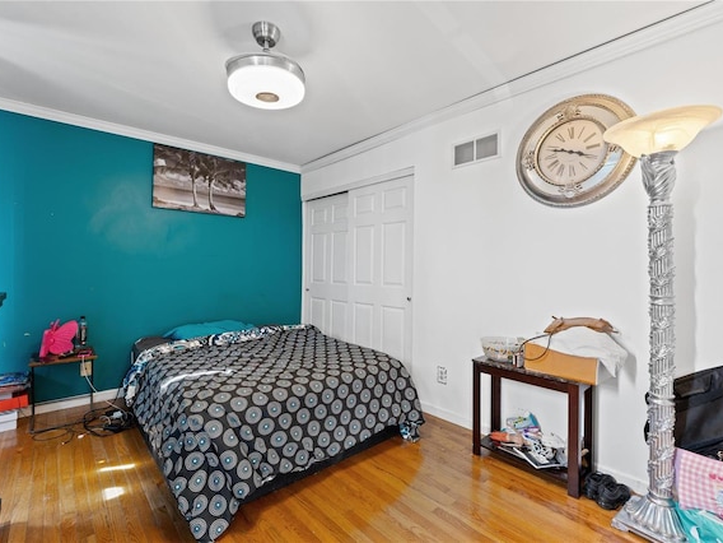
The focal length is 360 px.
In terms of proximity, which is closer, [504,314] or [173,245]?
[504,314]

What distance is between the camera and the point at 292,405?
201cm

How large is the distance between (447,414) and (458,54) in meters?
2.56

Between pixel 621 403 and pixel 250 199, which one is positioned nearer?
pixel 621 403

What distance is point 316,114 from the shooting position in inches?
115

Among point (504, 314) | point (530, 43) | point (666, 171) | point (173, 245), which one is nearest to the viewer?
point (666, 171)

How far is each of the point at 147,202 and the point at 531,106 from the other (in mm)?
3312

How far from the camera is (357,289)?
378cm

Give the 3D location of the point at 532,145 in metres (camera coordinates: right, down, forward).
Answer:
(1.13, -0.83, 2.41)

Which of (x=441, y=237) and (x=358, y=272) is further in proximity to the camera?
(x=358, y=272)

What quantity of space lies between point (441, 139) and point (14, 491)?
3.54 m

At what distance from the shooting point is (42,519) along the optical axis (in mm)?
1655

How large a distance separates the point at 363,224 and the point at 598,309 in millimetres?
2178

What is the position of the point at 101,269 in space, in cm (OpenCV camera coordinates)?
(-231, -2, 308)

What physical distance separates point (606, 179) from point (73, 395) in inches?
168

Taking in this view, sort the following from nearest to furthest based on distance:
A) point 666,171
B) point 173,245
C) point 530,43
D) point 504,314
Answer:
point 666,171, point 530,43, point 504,314, point 173,245

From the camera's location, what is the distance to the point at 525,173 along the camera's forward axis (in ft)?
8.05

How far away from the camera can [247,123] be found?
3.07 metres

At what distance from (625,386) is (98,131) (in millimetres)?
4340

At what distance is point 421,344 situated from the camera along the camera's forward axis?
3.08m

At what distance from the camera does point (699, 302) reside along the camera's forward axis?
6.10 ft

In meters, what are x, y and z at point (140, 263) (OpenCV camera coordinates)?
(-2.08, -0.08, 3.28)

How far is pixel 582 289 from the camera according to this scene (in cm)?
222
